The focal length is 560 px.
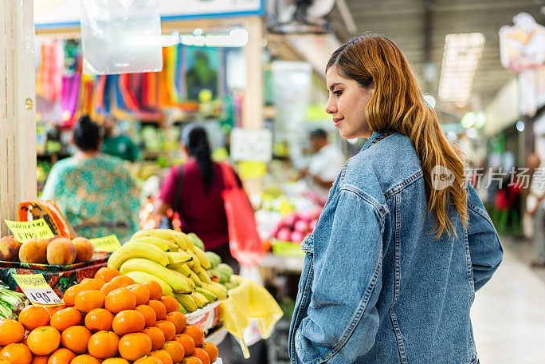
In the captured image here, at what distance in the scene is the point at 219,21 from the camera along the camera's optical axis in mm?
4965

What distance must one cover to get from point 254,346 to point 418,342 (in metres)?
2.89

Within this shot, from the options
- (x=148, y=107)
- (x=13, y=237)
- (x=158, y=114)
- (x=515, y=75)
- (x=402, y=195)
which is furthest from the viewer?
(x=515, y=75)

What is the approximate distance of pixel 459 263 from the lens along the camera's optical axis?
1573 millimetres

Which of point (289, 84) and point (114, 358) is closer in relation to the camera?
point (114, 358)

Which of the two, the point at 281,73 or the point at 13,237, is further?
the point at 281,73

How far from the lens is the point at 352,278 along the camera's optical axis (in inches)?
51.9

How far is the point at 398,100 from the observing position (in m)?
1.50

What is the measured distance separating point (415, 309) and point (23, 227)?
143 cm

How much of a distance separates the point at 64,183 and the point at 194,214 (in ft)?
2.90

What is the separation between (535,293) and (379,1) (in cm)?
550

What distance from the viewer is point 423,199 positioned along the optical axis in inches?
57.1

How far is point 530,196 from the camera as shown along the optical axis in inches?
379

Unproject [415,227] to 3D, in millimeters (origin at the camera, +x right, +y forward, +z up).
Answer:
(365, 1422, -115)

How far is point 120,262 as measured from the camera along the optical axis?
6.94ft

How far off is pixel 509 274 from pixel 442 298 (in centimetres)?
791

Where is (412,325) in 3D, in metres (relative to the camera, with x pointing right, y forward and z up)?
(0.36, 1.45, -0.37)

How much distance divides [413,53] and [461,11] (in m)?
3.89

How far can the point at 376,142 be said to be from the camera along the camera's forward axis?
1.51 m

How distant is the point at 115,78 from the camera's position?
6063 mm

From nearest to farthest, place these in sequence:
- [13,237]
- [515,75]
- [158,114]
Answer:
1. [13,237]
2. [158,114]
3. [515,75]

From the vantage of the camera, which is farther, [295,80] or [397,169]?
[295,80]

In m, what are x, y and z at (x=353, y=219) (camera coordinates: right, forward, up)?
(0.19, 1.34, -0.09)
